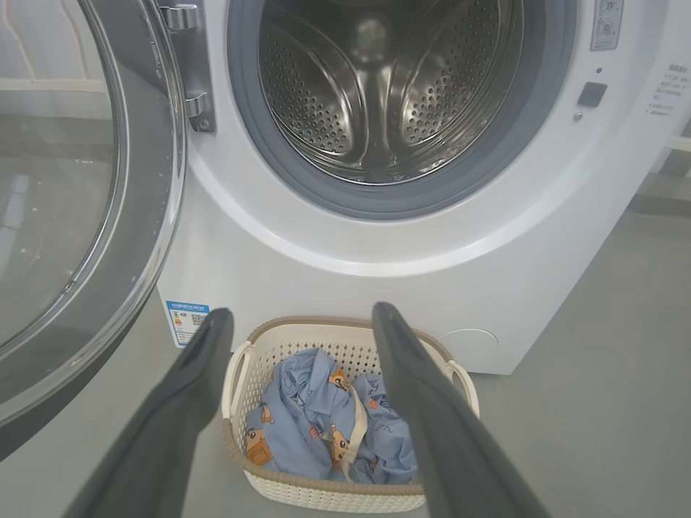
Depth-wise, point (328, 259) or point (644, 451): which comes first?
point (328, 259)
Determine whether point (239, 59) is located at a distance greater than 14 cm from the camera. Write 1 for yes and 0 for no.
1
Which lies at the greater depth: point (428, 301) or point (564, 405)?
point (564, 405)
Distance of point (210, 203) from the lens? Give it in cm. Digits only.
39.8
